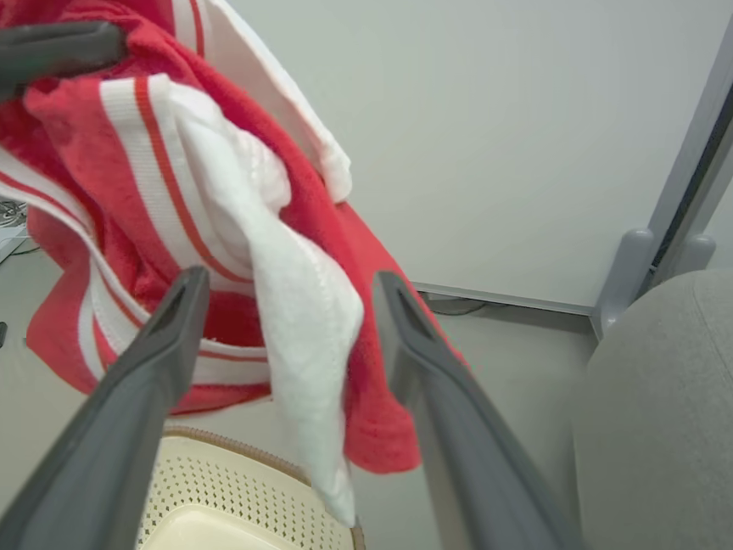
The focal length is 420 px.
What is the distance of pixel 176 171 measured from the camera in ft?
0.300

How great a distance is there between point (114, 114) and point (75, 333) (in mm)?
68

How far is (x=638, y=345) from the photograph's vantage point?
44.1cm

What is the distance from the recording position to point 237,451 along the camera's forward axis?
0.453 metres

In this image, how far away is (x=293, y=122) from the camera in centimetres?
12.0

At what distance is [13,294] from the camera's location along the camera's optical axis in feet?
2.876

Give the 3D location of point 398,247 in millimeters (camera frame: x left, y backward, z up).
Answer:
(-56, -793, 52)

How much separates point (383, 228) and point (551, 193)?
27.2 centimetres

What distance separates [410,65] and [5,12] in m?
0.597

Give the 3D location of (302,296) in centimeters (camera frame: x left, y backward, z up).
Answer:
(1.5, -9.6, -0.5)

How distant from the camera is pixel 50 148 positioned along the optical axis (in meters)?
0.091

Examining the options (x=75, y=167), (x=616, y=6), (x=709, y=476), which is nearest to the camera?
(x=75, y=167)

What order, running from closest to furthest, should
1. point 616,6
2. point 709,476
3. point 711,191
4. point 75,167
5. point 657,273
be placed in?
1. point 75,167
2. point 709,476
3. point 616,6
4. point 711,191
5. point 657,273

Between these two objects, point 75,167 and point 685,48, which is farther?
point 685,48

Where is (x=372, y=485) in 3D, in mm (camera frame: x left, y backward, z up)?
(-7, -588, -292)

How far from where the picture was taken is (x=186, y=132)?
8.7 centimetres

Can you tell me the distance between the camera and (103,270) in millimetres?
102

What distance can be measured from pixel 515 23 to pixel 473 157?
187mm

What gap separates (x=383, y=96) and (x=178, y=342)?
2.075ft

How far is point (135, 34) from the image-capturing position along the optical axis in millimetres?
94

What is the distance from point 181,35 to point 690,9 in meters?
0.642

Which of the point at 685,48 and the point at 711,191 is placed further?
the point at 711,191

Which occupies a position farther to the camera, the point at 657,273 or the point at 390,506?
the point at 657,273
